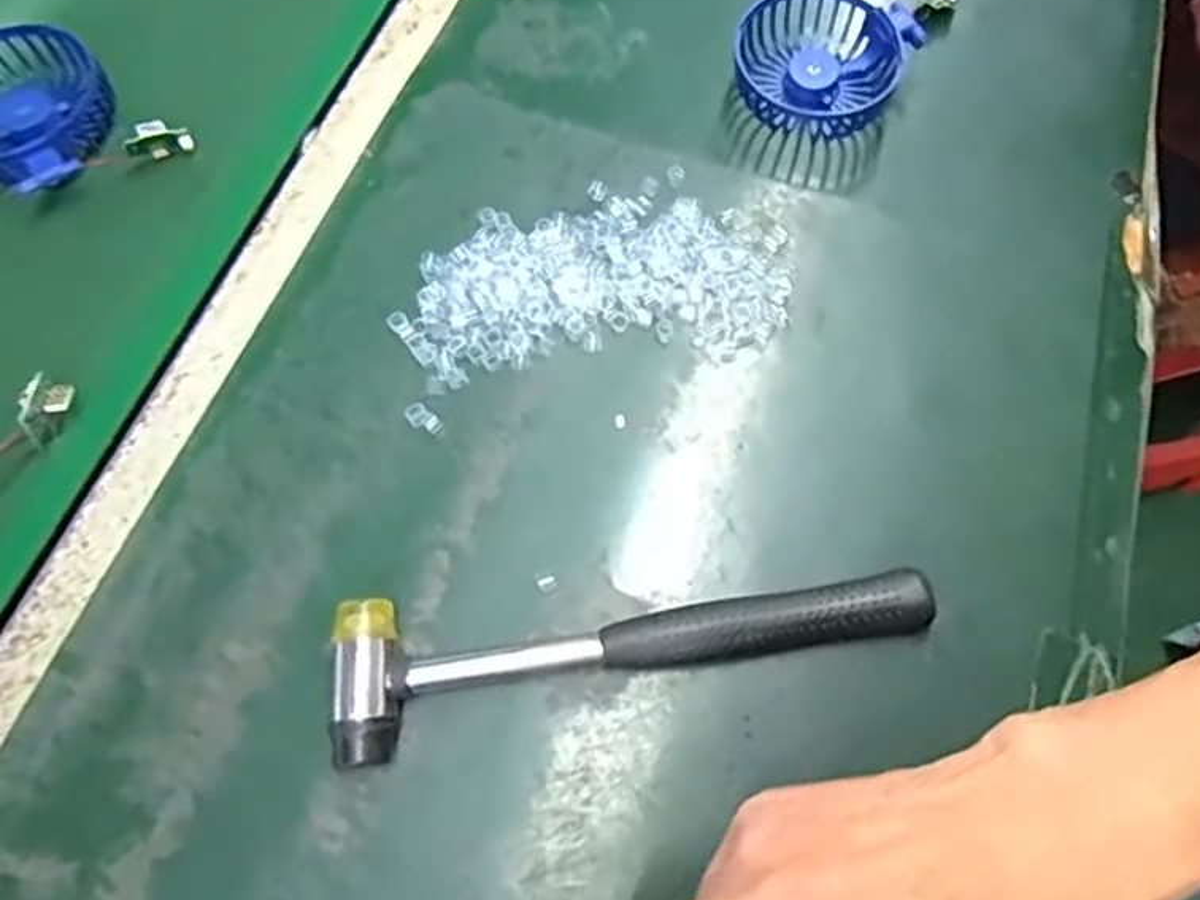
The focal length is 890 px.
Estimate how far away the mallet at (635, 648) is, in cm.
36.3
